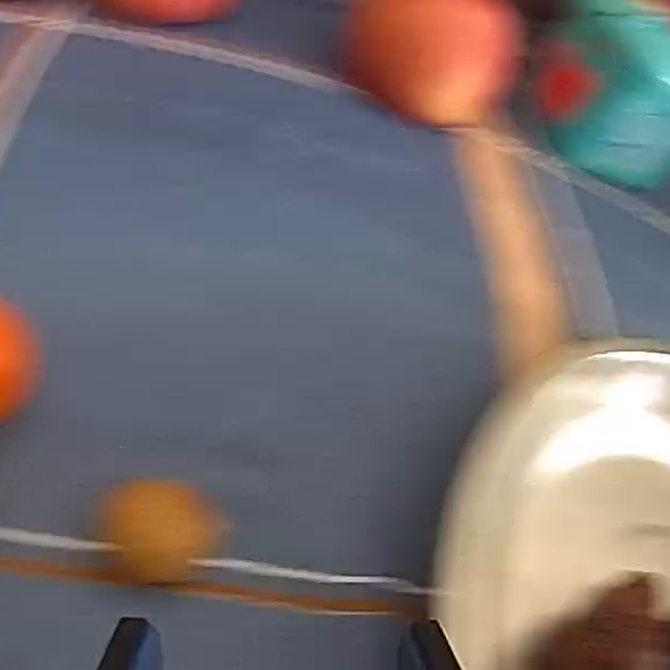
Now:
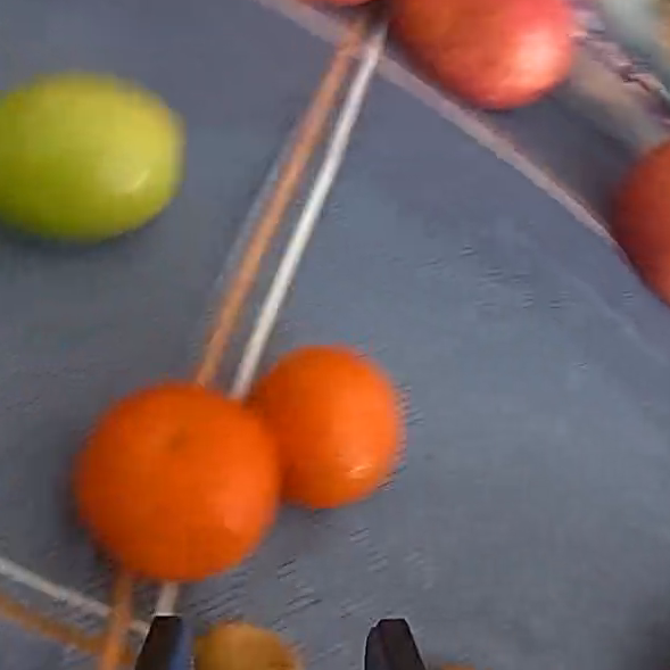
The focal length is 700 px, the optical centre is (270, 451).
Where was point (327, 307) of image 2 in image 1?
[1, 226]
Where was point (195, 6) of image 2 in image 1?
out of view
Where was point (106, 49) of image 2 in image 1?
out of view
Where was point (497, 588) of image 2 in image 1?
[205, 412]
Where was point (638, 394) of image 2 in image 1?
[380, 210]
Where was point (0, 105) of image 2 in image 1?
out of view
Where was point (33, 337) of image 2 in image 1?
out of view
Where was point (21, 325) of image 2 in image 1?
out of view
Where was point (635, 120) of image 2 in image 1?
out of view
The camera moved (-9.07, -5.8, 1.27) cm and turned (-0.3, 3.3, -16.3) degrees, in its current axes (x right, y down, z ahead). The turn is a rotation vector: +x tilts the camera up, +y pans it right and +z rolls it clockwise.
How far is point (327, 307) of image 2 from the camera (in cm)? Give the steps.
Same point in image 1: (1, 226)
Lens distortion: too large to triangulate
Depth: about 19.0 cm
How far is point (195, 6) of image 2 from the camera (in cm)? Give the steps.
Same point in image 1: out of view, so can't triangulate
Depth: about 20.8 cm
